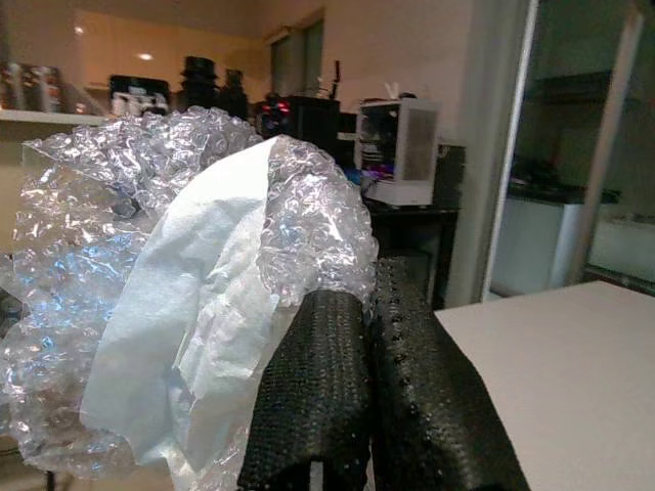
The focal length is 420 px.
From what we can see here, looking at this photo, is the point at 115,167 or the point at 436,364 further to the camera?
the point at 115,167

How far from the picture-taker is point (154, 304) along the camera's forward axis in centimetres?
10.9

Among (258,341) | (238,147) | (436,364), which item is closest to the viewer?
(436,364)

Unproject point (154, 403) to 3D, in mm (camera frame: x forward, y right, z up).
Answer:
(109, -46, -43)

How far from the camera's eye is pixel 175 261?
0.364 feet

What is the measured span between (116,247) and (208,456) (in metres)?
0.06

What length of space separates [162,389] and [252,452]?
0.06m

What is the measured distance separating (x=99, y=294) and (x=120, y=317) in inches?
0.53

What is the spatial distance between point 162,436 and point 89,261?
0.05 metres

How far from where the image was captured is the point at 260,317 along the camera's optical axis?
0.10 meters

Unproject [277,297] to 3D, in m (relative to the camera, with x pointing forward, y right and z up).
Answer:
(0.095, -0.012, -0.013)

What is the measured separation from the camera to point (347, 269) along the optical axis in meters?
0.09

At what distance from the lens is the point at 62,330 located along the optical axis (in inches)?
4.47

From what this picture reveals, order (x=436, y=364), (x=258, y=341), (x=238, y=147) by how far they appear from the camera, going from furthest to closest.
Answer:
(x=238, y=147), (x=258, y=341), (x=436, y=364)

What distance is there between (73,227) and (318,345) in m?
0.09

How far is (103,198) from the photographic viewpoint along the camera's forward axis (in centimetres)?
12.2

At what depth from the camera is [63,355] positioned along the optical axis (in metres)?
0.11

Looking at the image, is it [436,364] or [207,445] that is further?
[207,445]

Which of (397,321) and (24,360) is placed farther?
(24,360)

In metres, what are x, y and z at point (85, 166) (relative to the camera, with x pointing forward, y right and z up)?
(0.123, -0.073, 0.022)

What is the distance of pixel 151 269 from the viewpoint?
0.11 m

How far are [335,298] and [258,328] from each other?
2.6cm

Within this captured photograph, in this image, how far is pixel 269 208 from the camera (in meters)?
0.11
